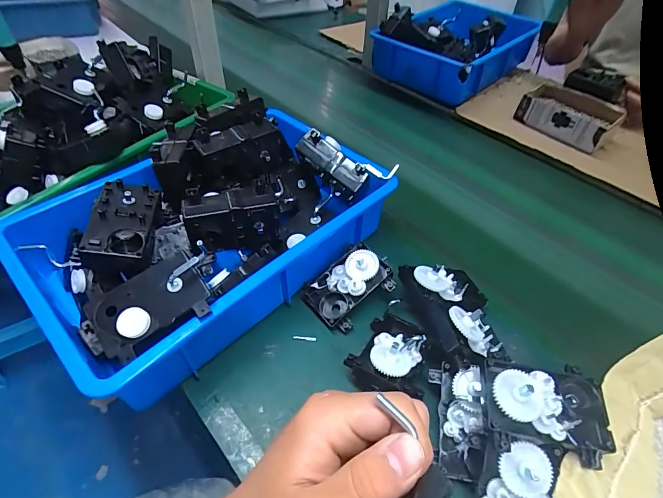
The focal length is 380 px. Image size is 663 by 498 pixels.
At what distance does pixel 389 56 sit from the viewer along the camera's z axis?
3.311 feet

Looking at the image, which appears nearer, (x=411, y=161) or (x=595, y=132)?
(x=411, y=161)

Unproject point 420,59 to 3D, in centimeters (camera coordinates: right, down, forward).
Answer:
(21.3, -45.5, 90.7)

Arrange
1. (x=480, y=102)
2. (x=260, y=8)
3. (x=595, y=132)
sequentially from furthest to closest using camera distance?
1. (x=260, y=8)
2. (x=480, y=102)
3. (x=595, y=132)

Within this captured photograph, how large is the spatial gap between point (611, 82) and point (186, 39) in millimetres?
1157

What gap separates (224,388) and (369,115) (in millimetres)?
747

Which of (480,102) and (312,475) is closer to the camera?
(312,475)

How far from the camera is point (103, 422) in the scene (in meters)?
1.07

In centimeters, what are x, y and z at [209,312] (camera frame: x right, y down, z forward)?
(-11.3, 5.9, 35.0)

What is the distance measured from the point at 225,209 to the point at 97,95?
1.187ft

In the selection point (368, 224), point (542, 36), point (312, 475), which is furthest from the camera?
point (542, 36)

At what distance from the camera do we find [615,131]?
0.82 metres

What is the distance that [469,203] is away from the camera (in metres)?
0.67

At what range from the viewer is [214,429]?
374 mm

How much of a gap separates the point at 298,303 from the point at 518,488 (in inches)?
11.05

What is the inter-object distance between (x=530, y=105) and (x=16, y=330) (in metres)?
1.47

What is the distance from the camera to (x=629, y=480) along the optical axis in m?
0.31

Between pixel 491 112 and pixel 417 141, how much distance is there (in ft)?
0.88

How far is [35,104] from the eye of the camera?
23.37 inches

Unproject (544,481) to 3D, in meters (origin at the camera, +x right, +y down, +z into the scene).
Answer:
(0.172, 0.188, 0.305)

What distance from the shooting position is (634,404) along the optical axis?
0.36m

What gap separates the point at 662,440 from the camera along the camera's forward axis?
35.8 cm

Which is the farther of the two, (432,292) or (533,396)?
(432,292)
